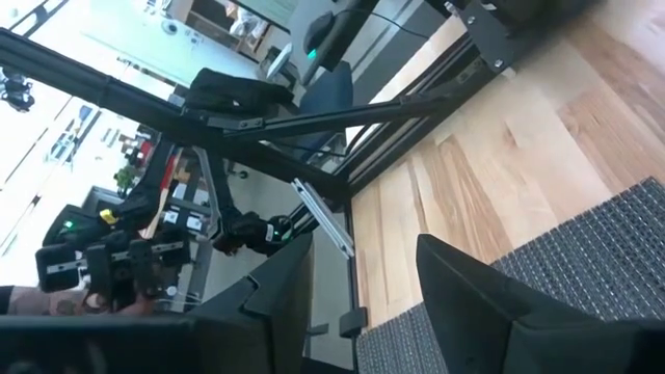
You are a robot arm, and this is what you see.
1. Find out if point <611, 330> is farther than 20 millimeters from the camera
yep
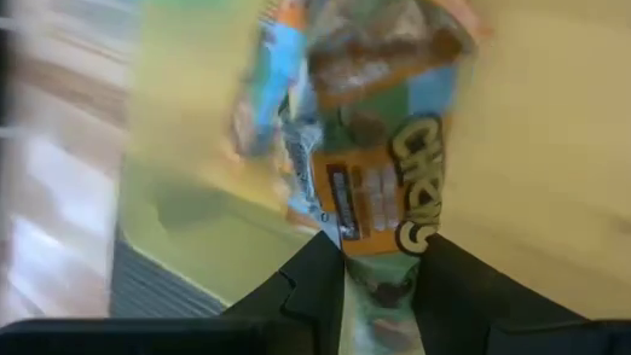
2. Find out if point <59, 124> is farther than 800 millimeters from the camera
nope
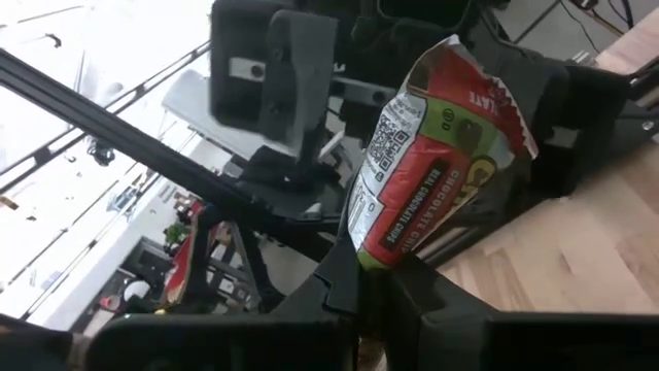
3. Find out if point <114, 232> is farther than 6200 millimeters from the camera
nope
